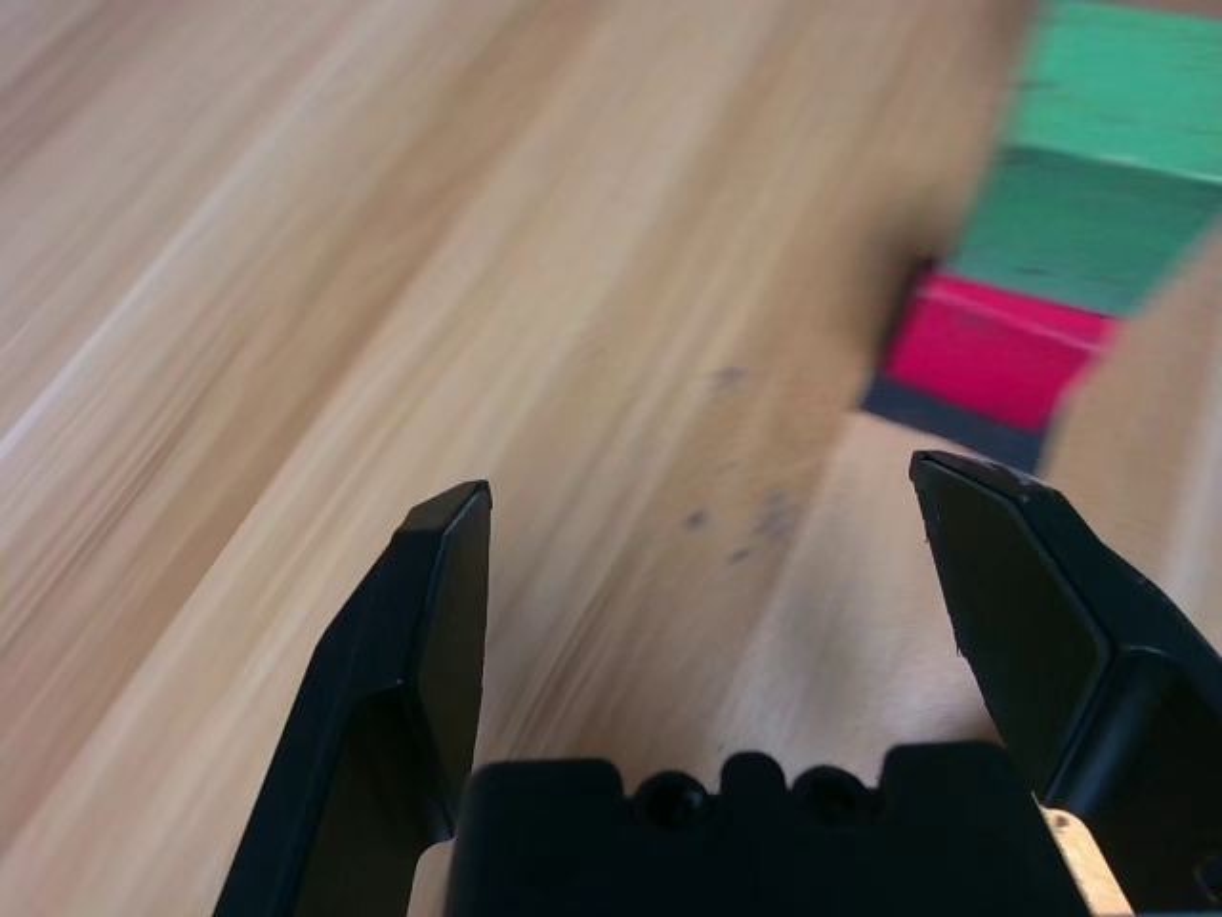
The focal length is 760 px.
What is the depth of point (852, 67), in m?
0.259
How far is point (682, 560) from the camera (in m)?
0.197
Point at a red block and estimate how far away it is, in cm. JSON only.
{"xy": [999, 352], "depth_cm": 18.0}
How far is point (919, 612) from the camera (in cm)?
18.6
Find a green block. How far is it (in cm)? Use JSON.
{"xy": [1100, 190], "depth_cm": 14.3}
